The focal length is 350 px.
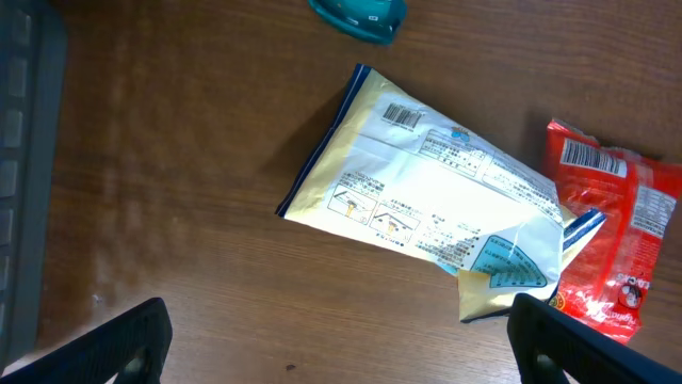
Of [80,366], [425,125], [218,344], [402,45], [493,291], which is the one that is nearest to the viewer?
[80,366]

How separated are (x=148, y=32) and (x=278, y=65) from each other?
0.114 metres

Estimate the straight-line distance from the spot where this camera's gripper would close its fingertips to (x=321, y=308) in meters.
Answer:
0.216

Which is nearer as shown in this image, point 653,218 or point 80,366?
point 80,366

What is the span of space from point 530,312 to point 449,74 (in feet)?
0.773

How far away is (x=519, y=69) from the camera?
0.912 ft

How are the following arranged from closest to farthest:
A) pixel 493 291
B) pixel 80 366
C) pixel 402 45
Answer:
pixel 80 366, pixel 493 291, pixel 402 45

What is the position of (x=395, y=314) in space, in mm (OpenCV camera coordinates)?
(46, 104, 297)

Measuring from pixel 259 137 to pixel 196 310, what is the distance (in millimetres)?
163

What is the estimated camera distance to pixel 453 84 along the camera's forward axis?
0.922 ft

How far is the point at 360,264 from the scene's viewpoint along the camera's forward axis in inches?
11.62

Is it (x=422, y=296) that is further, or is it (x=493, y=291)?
(x=422, y=296)

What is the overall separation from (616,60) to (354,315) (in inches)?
11.77

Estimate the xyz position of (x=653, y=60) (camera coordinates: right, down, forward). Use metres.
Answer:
(0.248, -0.105, 0.273)

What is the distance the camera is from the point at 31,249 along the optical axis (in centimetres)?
28.6

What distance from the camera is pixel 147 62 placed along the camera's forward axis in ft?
0.950

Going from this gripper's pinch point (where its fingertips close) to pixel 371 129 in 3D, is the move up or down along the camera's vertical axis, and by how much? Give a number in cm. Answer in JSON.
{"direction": "up", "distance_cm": 7.8}

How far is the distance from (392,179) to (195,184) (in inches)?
6.68

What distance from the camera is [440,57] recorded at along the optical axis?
280 millimetres

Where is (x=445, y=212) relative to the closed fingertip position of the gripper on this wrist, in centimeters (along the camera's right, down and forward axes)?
(7.2, -2.0, 14.3)

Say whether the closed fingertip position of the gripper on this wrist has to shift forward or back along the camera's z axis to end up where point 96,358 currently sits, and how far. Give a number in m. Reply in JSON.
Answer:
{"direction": "back", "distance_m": 0.027}

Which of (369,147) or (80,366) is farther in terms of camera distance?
(369,147)

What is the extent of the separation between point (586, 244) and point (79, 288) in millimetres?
420

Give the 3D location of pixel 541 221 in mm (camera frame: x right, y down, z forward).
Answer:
(131, 19, 225)

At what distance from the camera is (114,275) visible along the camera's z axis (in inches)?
12.02

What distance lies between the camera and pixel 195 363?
1.013 ft

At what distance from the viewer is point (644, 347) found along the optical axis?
29.0 cm
